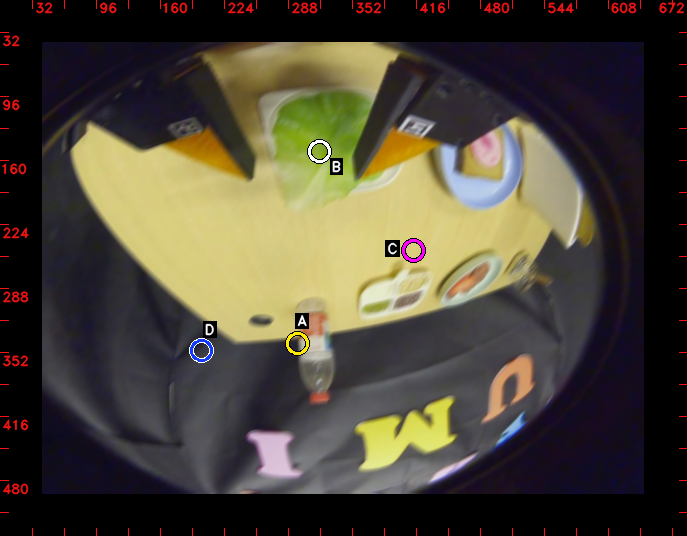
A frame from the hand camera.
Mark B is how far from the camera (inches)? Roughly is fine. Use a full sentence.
Seen from the camera, mark B lies at a depth of 6 inches.
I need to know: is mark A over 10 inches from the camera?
Yes
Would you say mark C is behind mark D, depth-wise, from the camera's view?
No
